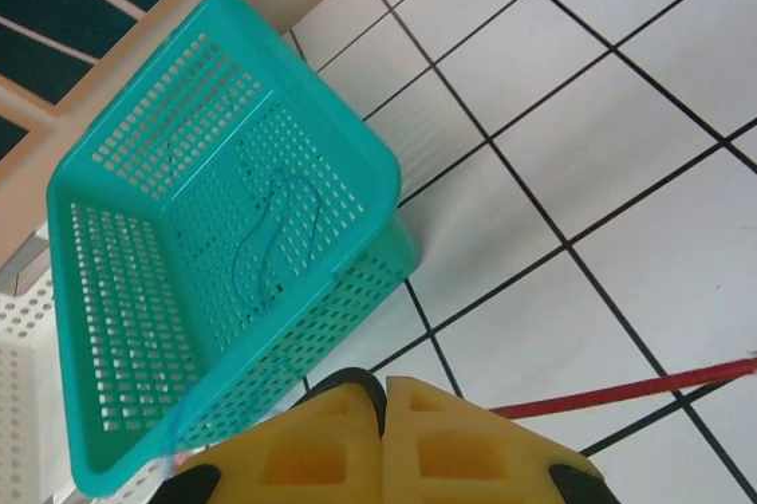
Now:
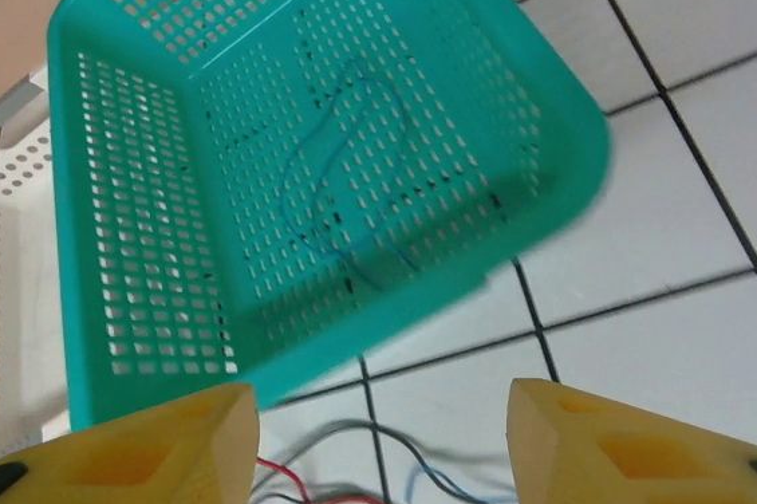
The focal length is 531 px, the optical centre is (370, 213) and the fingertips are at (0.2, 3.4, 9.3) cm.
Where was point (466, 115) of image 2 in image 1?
[360, 188]
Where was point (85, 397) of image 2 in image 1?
[82, 452]
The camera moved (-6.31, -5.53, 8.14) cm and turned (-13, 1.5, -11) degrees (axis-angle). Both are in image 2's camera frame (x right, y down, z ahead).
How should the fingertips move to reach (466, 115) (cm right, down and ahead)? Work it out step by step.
Match in image 1: (360, 188)
Lens distortion: small
Corrected for the turn = (360, 188) rotated by (13, -1.5, 11) degrees = (362, 62)
Disparity in x = 362 - 466 = -104 px
Pixels from centre = 362 - 370 = -8 px
Depth = (focal length · move right - pixels from centre · move ahead) / disparity = (531 · (-6.31) - (-8) · 8.14) / (-104) = (-3350.61 - (-65.12)) / (-104) = -3285.49 / (-104) = 31.6 cm
Right of the camera = (x - centre x) · depth / focal length = (466 - 370) · 31.6 / 531 = 5.7 cm
Down from the camera = (y - centre y) · depth / focal length = (115 - 213) · 31.6 / 531 = -5.8 cm
Offset = (right, down, depth) - fingertips = (5.7, -5.8, 31.6) - (0.2, 3.4, 9.3) = (5.5, -9.2, 22.3) cm
Between the fingers? no
